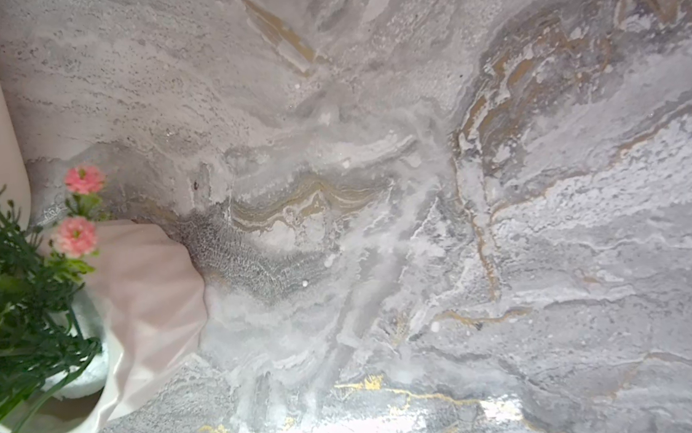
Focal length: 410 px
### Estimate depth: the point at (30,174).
About 23.1 cm from the camera.

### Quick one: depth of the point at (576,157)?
I'd estimate 21.1 cm.

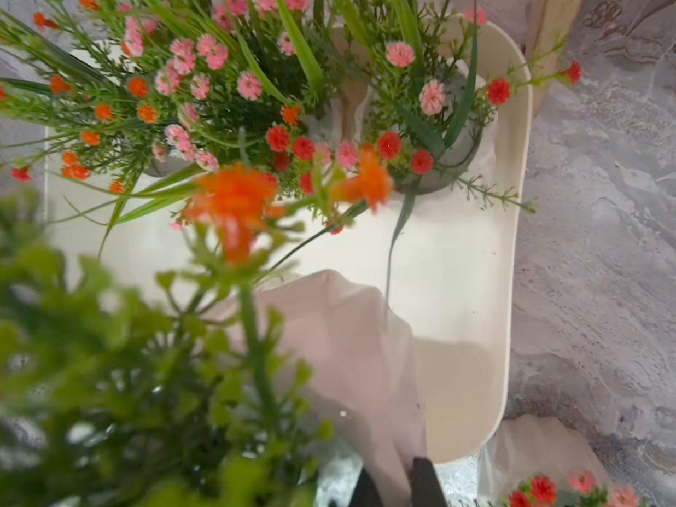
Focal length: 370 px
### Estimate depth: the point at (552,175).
About 25.7 cm from the camera.

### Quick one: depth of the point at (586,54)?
I'd estimate 25.0 cm.

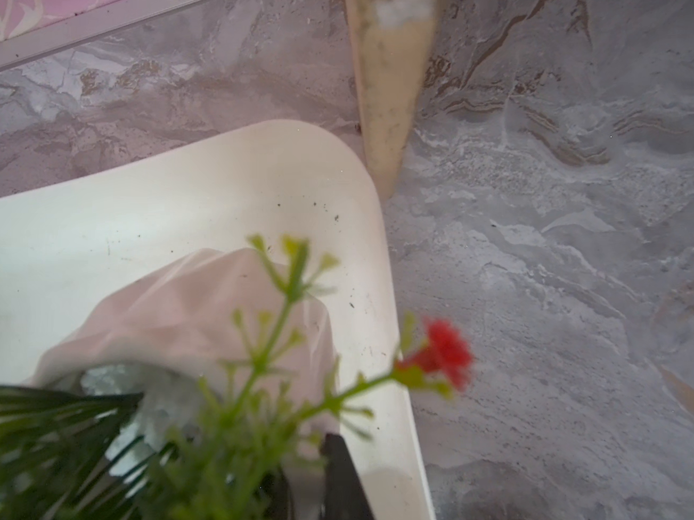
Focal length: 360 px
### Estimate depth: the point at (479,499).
About 23.8 cm from the camera.

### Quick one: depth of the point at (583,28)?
I'd estimate 23.6 cm.

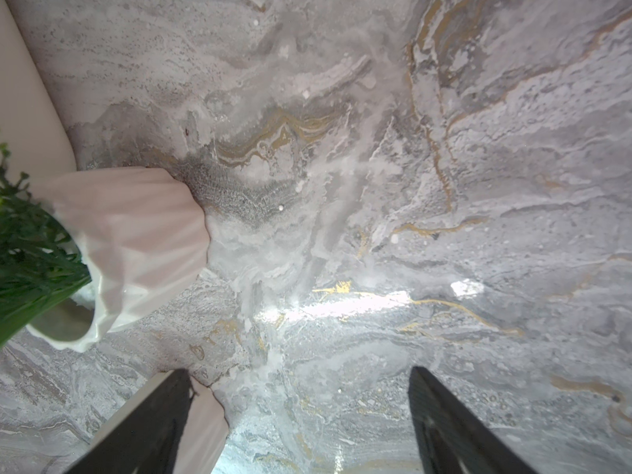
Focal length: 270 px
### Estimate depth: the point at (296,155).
About 15.8 cm from the camera.

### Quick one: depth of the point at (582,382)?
I'd estimate 15.7 cm.

